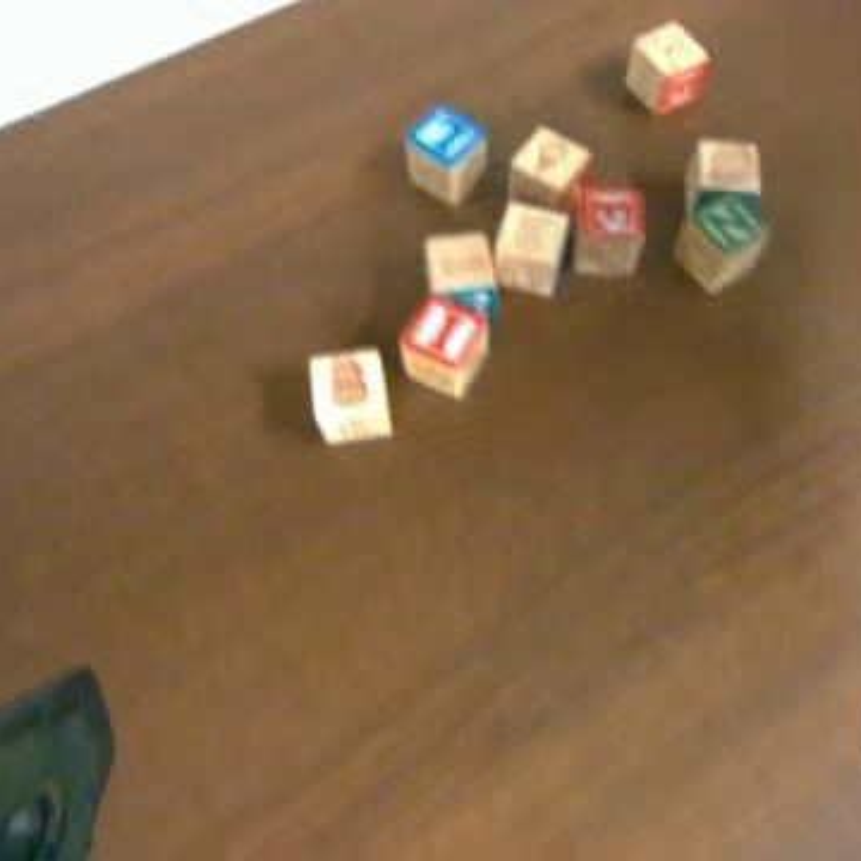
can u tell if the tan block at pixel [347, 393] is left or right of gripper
left
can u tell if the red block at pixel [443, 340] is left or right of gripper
left
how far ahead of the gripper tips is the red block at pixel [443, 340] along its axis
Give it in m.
0.260 meters
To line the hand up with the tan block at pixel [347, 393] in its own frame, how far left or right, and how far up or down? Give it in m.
left 0.063 meters; down 0.061 meters
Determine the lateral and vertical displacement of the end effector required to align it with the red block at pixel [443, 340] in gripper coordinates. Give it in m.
left 0.023 meters; down 0.044 meters
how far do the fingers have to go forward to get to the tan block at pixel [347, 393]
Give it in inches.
9.4 inches
